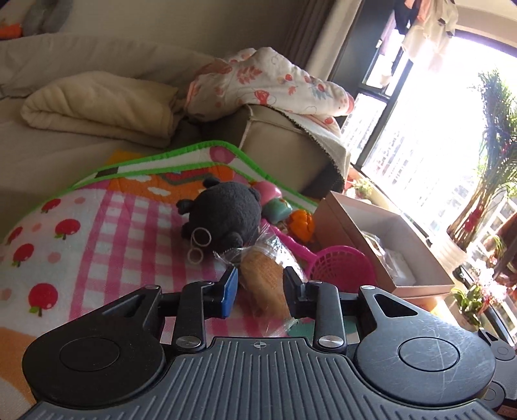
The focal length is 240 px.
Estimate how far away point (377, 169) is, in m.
2.56
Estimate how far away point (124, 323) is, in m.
0.06
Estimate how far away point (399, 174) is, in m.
2.29
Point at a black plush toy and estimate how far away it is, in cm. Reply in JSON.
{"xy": [226, 209], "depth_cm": 23.6}
